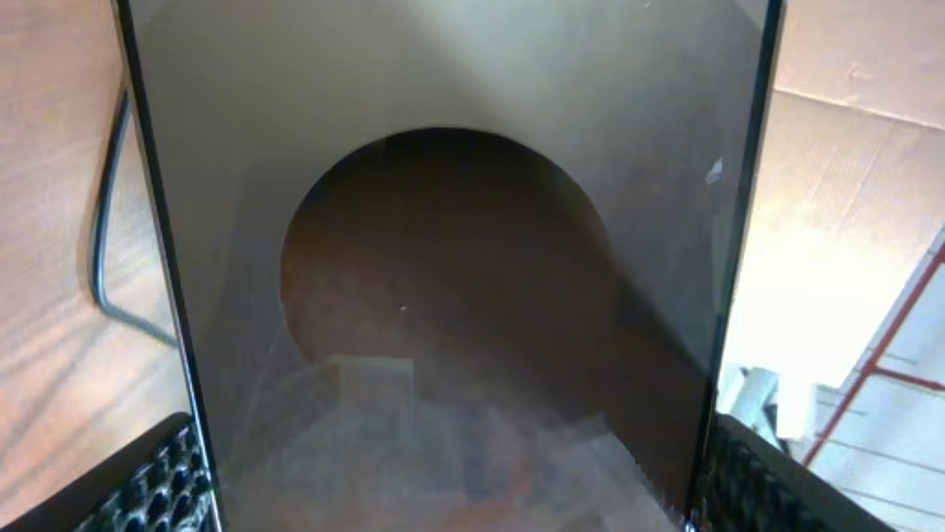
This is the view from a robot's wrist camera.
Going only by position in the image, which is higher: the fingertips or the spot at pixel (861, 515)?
The fingertips.
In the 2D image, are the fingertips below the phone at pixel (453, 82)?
Yes.
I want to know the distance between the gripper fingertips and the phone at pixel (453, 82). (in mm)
Roughly 57 millimeters.
